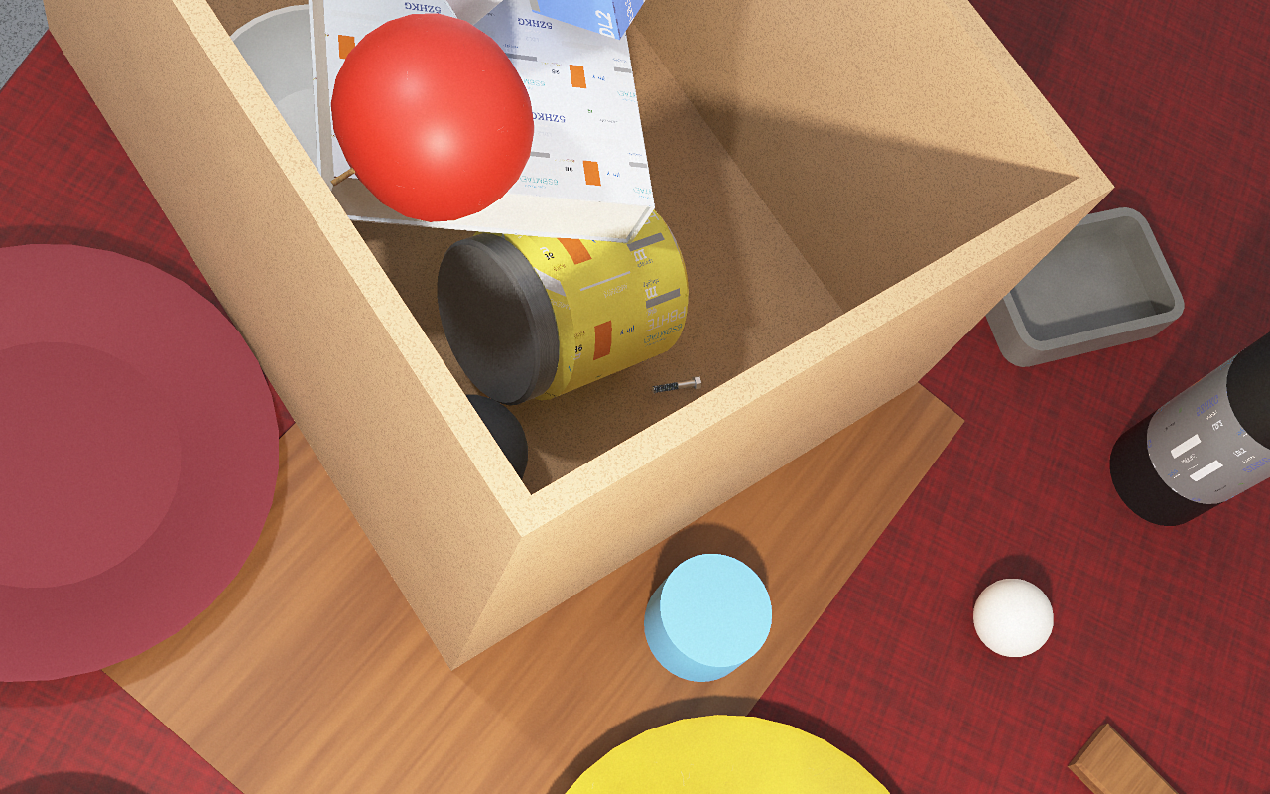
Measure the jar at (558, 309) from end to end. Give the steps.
Physical span ~ 12.1 cm
Edge pixels: (442, 324), (687, 294)
Span in the image = sqrt((687 - 442)**2 + (324 - 294)**2) = 247 px
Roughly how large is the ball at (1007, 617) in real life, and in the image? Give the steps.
Physical span ~ 3.9 cm
Edge pixels: (973, 617), (1053, 617)
Span in the image = 1053 - 973 = 80 px
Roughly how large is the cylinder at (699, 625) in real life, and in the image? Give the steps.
Physical span ~ 6.3 cm
Edge pixels: (661, 664), (753, 572)
Span in the image = sqrt((753 - 661)**2 + (664 - 572)**2) = 130 px
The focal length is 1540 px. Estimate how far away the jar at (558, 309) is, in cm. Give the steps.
Distance = focal length * physical span / span in the image = 1540 * 12.1 / 247 = 75.4 cm
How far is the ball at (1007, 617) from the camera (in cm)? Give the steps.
Distance = focal length * physical span / span in the image = 1540 * 3.9 / 80 = 75.1 cm
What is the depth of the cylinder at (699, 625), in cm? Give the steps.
Distance = focal length * physical span / span in the image = 1540 * 6.3 / 130 = 74.6 cm
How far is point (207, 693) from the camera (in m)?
0.703
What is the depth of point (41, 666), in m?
0.675
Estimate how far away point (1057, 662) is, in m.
0.804
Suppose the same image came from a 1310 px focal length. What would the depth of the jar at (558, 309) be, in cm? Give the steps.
Distance = focal length * physical span / span in the image = 1310 * 12.1 / 247 = 64.2 cm
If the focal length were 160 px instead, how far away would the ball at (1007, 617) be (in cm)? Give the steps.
Distance = focal length * physical span / span in the image = 160 * 3.9 / 80 = 7.8 cm
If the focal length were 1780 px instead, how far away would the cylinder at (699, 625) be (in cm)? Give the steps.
Distance = focal length * physical span / span in the image = 1780 * 6.3 / 130 = 86.3 cm
